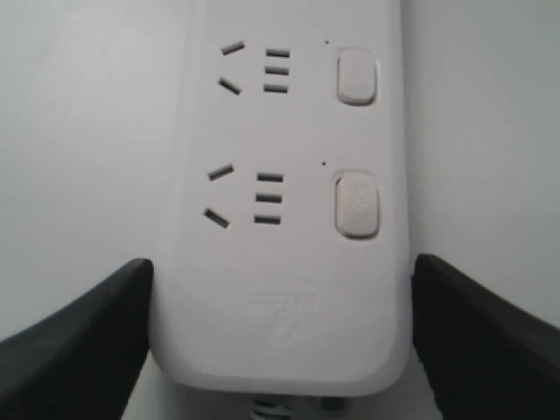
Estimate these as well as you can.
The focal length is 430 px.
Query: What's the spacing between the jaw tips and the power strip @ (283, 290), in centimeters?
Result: 1.1
